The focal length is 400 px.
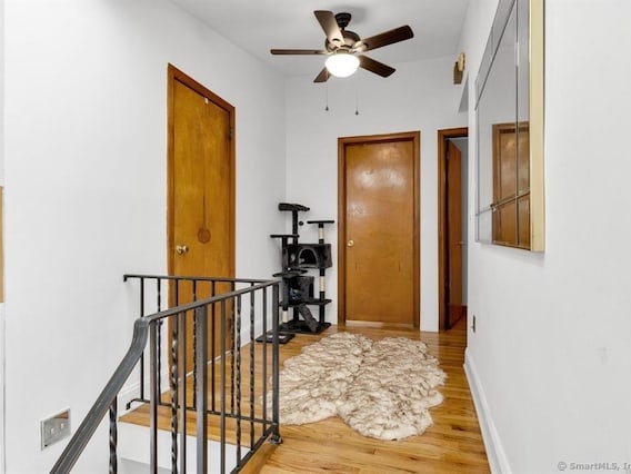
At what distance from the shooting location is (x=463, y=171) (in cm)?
506

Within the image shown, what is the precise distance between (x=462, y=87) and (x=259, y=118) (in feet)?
6.27

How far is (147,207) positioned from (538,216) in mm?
2241

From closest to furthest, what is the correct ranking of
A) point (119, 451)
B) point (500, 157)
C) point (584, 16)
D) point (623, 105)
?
1. point (623, 105)
2. point (584, 16)
3. point (500, 157)
4. point (119, 451)

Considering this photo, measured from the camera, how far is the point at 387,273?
434 centimetres

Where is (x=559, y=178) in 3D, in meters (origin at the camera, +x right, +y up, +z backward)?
(0.60, 0.14, -0.99)

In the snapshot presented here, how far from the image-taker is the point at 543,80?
3.65 feet

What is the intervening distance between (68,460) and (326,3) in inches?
121

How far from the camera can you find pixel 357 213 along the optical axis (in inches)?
175

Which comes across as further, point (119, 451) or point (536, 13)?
point (119, 451)

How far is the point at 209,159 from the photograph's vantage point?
126 inches

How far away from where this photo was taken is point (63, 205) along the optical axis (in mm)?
2026

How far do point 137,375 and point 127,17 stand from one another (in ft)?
7.13

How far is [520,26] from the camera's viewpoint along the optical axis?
128cm

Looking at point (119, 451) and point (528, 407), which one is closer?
point (528, 407)

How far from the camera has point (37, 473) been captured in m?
1.84

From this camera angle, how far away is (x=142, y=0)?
254 centimetres

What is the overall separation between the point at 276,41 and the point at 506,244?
2943 millimetres

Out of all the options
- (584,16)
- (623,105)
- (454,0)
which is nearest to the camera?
(623,105)

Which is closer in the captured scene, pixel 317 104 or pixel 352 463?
pixel 352 463

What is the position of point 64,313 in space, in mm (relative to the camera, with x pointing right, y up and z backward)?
(-1252, -380, -2030)

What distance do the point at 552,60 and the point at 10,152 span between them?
6.83 ft

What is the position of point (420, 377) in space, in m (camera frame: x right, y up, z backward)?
(0.71, -0.96, -2.74)
